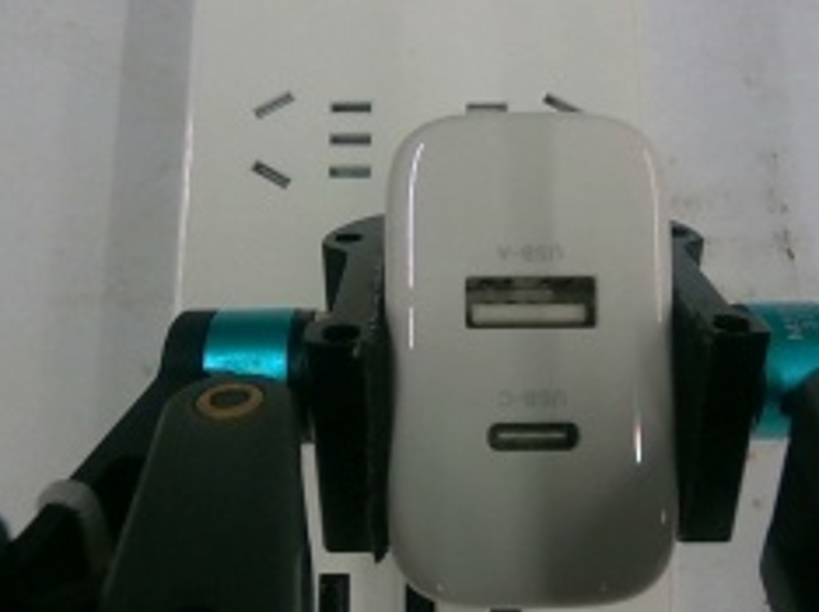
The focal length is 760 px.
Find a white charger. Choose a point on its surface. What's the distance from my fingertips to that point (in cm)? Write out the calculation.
Where the fingertips would meet: pixel (503, 365), depth ≈ 11.2 cm
White charger: pixel (530, 239), depth ≈ 9.1 cm
Ahead = object depth - fingertip depth = 9.1 - 11.2 = -2.1 cm
Right of the fingertips ≈ 0.1 cm
Down from the fingertips ≈ -1.6 cm
Total distance = √(ahead² + right² + down²) = √((-2.1)² + 0.1² + (-1.6)²) = 2.6 cm
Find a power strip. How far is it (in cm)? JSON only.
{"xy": [397, 15], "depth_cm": 14.4}
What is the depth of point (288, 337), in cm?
8.9
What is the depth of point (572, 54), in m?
0.144
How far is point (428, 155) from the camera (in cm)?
9.4
